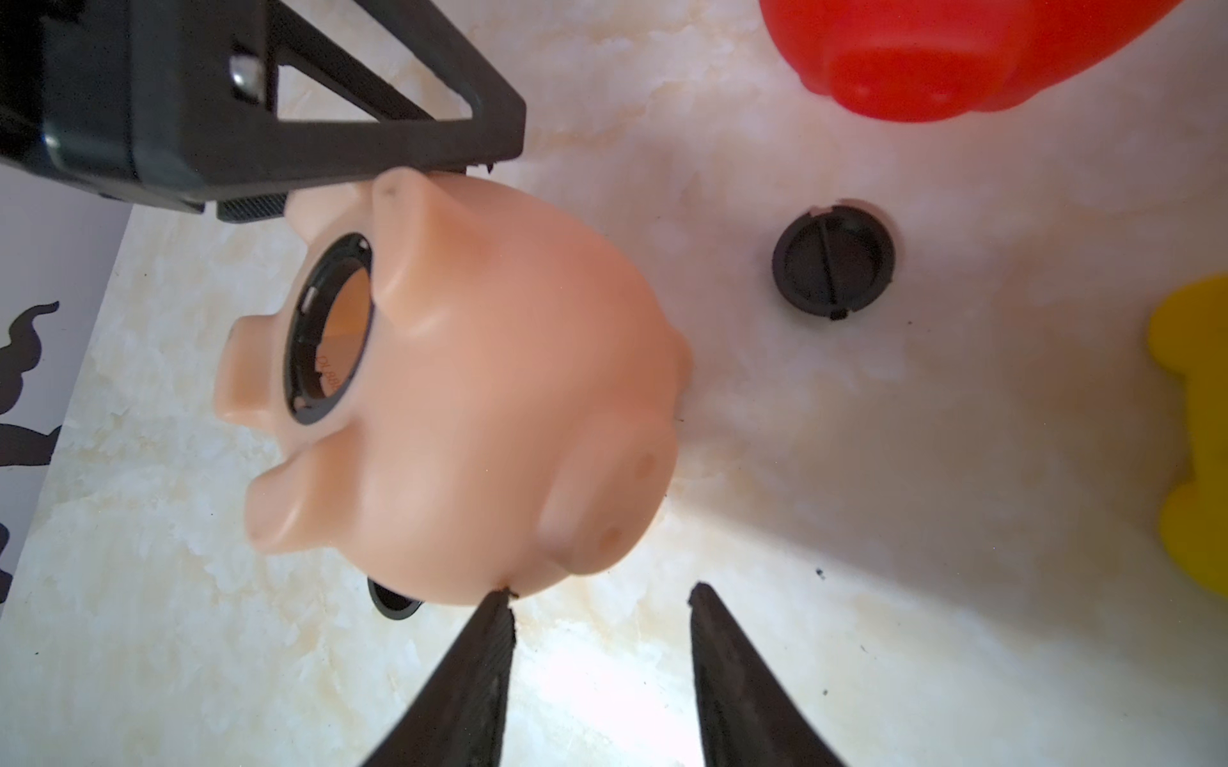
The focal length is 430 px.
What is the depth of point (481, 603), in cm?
8.9
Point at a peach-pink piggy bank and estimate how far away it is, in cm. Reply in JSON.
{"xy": [499, 397], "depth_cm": 8.2}
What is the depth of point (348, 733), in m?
0.198
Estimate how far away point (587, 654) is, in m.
0.162
